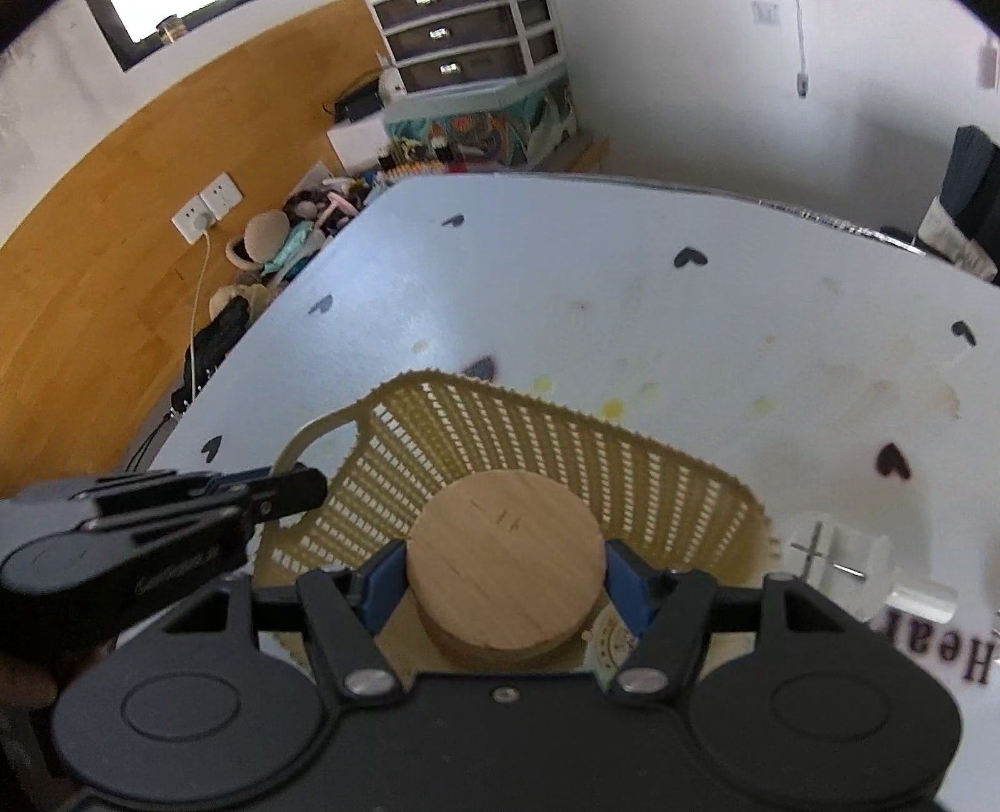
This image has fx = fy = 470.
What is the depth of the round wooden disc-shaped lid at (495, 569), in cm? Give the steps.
Actual size ≈ 5.4 cm
Edges: (407, 576), (606, 562)
Apparent size = √((606 − 407)² + (576 − 562)²) = 199 px
Depth = focal length × actual size / apparent size = 470 × 5.4 / 199 = 12.8 cm
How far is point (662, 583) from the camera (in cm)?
9.3
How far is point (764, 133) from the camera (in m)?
0.747
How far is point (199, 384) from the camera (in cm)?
70.8
